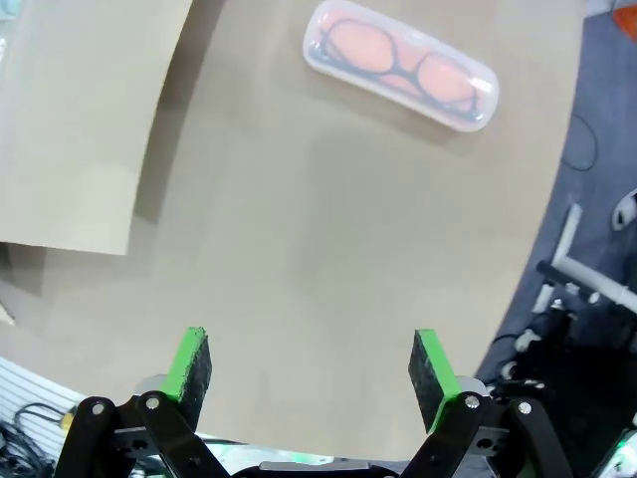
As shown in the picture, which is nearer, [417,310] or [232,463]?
[417,310]

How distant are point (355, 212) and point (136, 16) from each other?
23.5 centimetres

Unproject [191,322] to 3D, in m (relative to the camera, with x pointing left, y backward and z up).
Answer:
(0.120, -0.319, -0.071)

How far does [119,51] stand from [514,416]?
0.950ft

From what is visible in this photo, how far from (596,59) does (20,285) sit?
79.36 inches

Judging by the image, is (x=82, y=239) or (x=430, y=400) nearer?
(x=430, y=400)

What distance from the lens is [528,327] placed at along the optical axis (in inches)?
57.43

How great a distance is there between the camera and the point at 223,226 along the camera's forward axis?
29.8 cm

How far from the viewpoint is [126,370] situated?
329mm

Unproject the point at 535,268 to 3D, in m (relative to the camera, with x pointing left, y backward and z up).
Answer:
(-0.951, -1.379, -0.096)

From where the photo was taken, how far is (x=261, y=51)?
0.261 meters

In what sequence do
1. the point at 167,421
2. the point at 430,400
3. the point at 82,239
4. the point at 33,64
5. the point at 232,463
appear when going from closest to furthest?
1. the point at 167,421
2. the point at 430,400
3. the point at 33,64
4. the point at 82,239
5. the point at 232,463

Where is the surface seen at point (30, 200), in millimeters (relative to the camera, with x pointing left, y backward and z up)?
(209, -199, 33)

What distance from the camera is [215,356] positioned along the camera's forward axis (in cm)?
33.1

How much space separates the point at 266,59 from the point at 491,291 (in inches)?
11.99

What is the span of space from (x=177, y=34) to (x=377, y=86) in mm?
161

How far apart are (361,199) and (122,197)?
0.630 ft

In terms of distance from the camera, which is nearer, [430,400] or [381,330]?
[430,400]

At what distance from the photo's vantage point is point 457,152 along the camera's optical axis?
297 mm

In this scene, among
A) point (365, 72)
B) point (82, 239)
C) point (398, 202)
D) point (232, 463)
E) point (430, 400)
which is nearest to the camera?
point (430, 400)

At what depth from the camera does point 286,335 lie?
1.085 feet

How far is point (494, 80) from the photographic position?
0.900 ft

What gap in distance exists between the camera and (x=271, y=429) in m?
0.362
